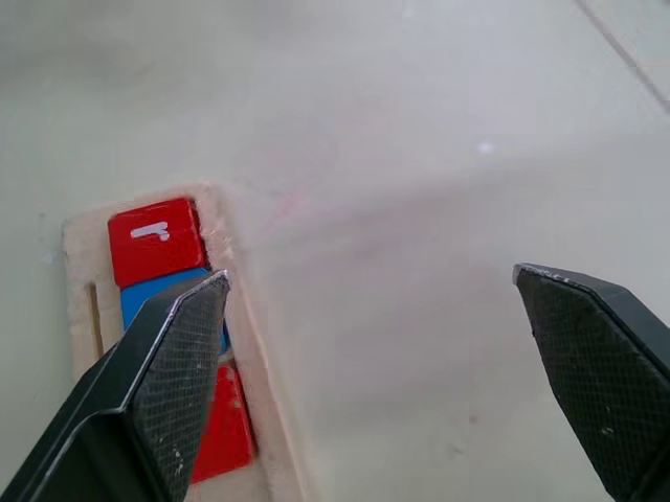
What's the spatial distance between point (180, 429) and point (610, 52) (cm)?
23.5 cm

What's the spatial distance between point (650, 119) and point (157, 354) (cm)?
21.3 cm

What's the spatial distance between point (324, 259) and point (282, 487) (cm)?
7.5 cm

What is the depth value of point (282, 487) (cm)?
11.8 cm

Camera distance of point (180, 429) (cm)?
6.8 cm

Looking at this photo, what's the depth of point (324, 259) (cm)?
15.3 cm

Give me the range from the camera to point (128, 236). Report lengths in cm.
14.7 cm

